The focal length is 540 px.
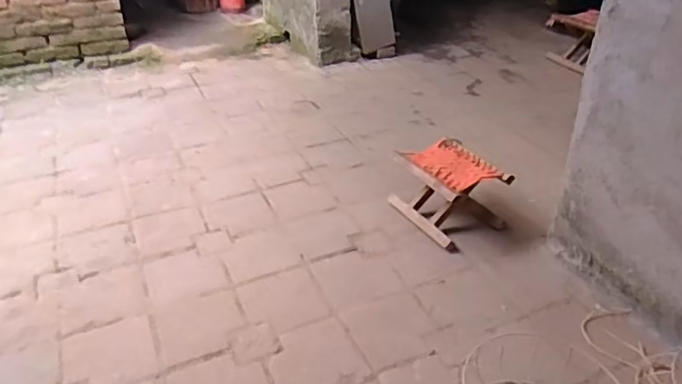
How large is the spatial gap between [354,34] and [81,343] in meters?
2.074

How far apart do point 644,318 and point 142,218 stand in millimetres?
1385

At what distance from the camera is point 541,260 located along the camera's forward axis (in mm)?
1482

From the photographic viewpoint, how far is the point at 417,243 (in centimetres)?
152.0

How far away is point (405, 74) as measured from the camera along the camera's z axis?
104.51 inches

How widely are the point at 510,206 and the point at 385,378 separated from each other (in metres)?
0.809

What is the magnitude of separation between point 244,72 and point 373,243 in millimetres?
1525

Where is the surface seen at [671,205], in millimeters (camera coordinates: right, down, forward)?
(694, 28, 1136)

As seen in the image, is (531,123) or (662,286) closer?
(662,286)

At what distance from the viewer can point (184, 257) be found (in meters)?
1.515

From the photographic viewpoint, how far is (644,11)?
3.519 ft

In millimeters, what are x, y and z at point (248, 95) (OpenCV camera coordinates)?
(-415, -435, 2462)

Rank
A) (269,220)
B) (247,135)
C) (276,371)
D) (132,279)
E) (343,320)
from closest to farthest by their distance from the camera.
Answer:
1. (276,371)
2. (343,320)
3. (132,279)
4. (269,220)
5. (247,135)

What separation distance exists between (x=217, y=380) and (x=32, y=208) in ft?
3.148

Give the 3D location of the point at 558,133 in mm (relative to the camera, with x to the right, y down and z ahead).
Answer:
(863, -234, 2154)

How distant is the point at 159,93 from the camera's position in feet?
8.297

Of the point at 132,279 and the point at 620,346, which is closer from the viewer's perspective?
the point at 620,346

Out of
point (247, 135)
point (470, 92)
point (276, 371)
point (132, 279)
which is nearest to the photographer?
point (276, 371)

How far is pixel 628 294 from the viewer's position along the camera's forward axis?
1315mm

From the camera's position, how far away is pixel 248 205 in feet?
5.632

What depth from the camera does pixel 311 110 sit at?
2.322 m

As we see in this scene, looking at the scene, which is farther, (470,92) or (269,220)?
(470,92)

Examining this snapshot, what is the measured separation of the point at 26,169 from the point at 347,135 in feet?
3.783
